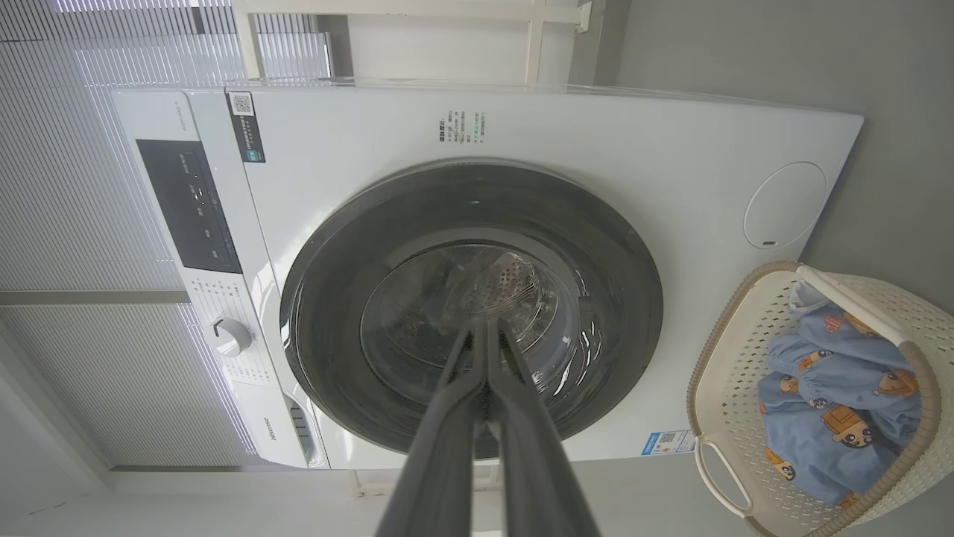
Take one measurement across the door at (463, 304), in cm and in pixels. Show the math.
Real size ≈ 45.6 cm
Endpoints: (279, 321), (660, 287)
Size in pixels = √((660 - 279)² + (321 - 287)²) = 383 px
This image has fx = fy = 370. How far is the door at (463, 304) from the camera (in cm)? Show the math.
Depth = focal length × real size / size in pixels = 370 × 45.6 / 383 = 44.1 cm
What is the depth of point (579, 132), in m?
0.38
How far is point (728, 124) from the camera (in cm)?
39.0
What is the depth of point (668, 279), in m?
0.48
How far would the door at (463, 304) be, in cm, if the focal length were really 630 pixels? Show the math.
Depth = focal length × real size / size in pixels = 630 × 45.6 / 383 = 75.0 cm
